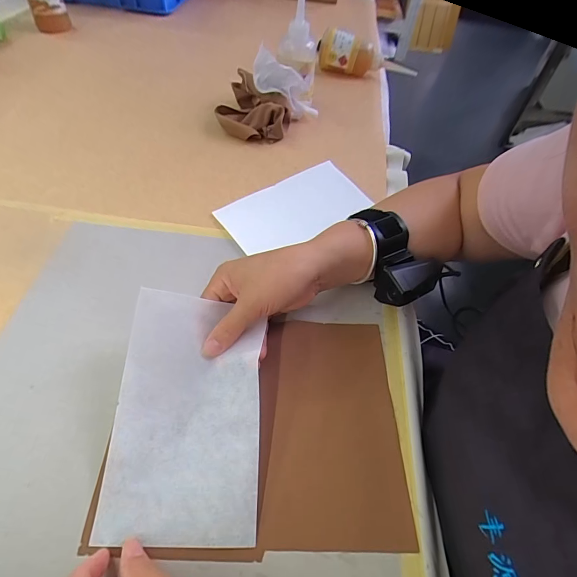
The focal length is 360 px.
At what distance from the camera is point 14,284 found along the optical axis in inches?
14.03

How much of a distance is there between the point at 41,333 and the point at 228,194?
10.06 inches

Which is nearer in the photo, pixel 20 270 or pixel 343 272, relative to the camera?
pixel 343 272

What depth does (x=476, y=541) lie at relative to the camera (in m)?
0.220

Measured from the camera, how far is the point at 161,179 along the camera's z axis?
18.35 inches

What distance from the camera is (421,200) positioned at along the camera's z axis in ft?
1.278

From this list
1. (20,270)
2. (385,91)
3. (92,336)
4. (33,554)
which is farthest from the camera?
(385,91)

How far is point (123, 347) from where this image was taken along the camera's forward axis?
0.320 metres

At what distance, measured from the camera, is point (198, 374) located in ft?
0.976

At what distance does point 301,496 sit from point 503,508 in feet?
0.423

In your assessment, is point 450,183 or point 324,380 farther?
point 450,183

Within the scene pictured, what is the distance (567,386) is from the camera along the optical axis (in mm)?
108

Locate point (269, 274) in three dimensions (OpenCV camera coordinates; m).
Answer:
(-0.015, -0.011, 0.288)

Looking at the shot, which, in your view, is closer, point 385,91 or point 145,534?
point 145,534

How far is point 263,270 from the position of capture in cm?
29.2

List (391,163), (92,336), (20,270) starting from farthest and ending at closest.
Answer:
(391,163) > (20,270) > (92,336)

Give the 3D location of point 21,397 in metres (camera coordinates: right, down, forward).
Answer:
(-0.218, 0.089, 0.292)

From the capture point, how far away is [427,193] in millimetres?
398

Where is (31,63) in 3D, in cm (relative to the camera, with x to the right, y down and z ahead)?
(-45.3, -39.7, 63.3)

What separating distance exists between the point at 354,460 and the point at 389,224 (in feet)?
0.688

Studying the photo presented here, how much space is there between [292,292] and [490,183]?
0.214 m

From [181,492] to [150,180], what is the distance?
14.52 inches

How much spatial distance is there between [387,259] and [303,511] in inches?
8.72
